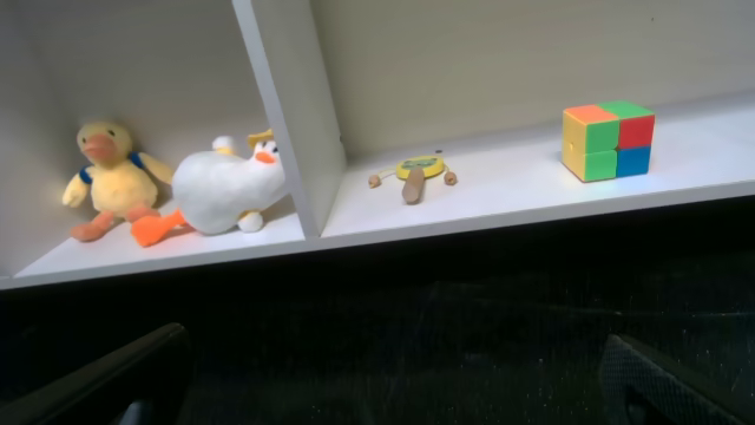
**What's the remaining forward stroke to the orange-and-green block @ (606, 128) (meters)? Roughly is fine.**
0.23 m

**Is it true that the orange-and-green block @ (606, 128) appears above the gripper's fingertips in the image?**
yes

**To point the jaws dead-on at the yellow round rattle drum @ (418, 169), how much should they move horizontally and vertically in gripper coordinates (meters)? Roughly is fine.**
right by 0.04 m, then down by 0.07 m

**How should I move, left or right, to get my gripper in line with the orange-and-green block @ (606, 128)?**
right

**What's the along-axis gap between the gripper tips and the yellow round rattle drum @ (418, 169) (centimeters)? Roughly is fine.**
29 cm

